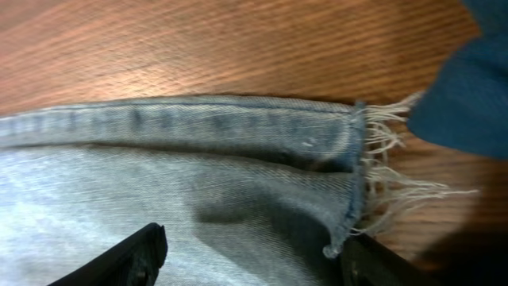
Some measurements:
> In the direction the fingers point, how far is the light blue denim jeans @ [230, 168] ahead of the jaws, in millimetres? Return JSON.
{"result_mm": 20}
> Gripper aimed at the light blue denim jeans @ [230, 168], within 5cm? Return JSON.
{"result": true}
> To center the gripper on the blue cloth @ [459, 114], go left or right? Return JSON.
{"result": "right"}
